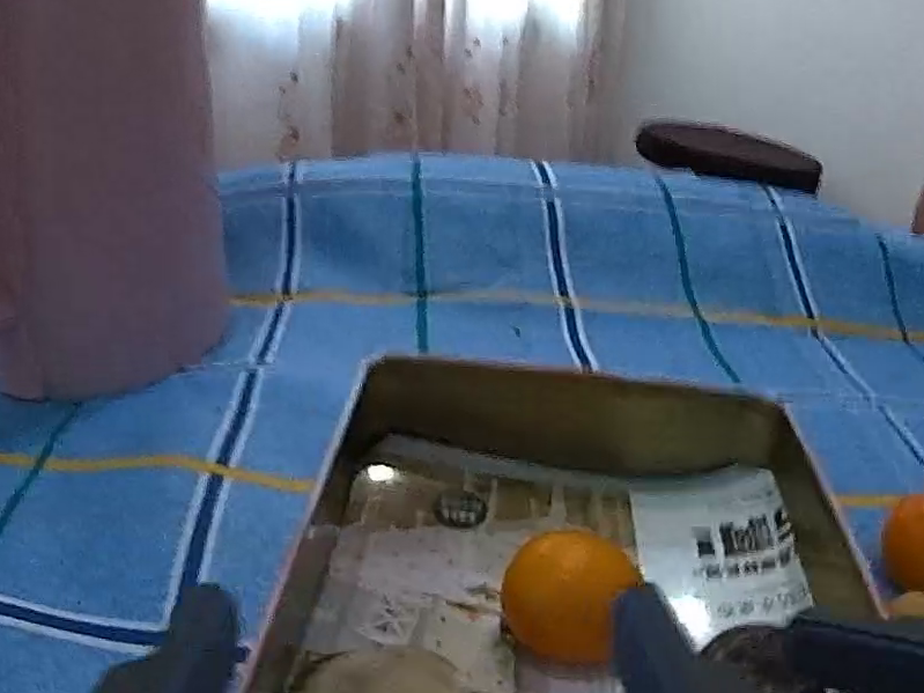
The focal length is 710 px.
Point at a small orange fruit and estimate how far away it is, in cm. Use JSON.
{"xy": [560, 587], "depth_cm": 17.6}
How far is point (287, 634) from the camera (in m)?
0.163
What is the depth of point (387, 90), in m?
1.298
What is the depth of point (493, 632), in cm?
19.8
